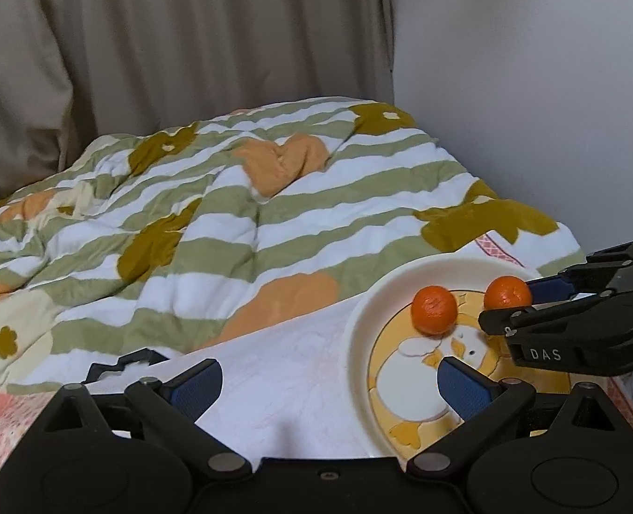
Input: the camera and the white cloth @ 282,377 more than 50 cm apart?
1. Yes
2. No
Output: 2
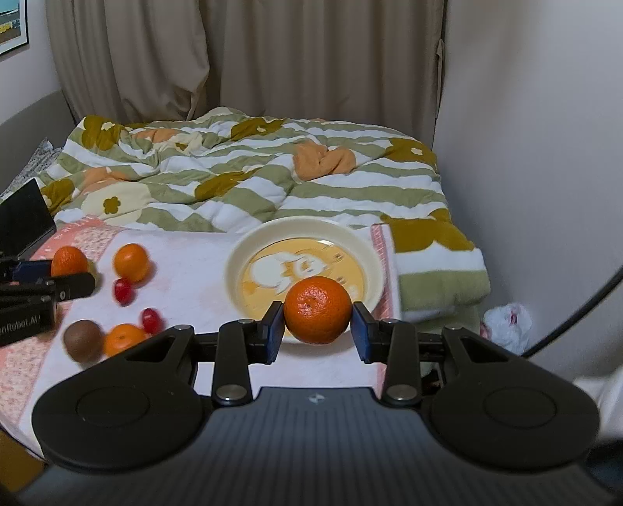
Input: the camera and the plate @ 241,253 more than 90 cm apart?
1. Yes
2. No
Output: 2
